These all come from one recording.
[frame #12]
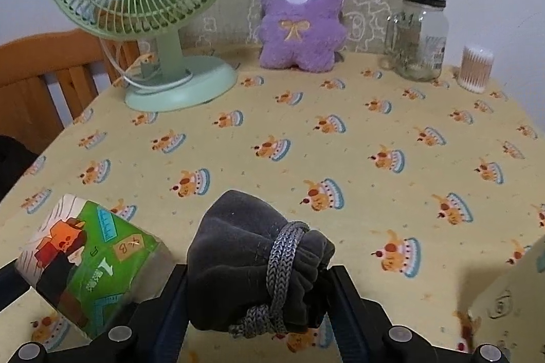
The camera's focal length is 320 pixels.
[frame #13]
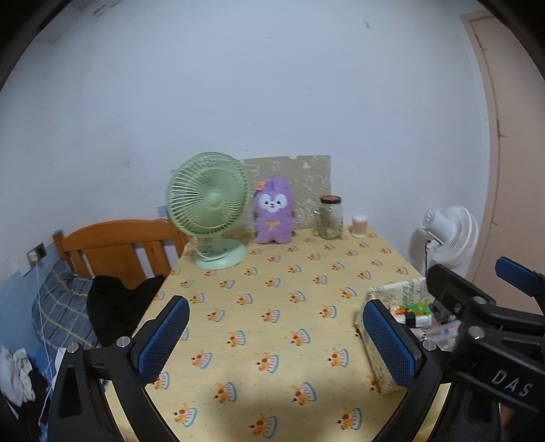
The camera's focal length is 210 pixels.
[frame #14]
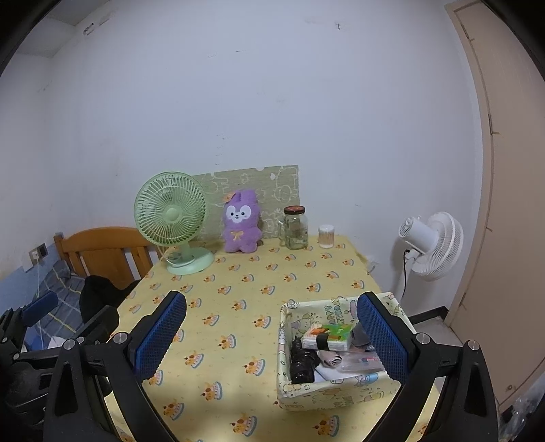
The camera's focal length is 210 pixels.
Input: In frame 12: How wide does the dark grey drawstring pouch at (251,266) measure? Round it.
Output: 5 cm.
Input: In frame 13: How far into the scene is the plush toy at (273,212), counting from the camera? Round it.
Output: 68 cm.
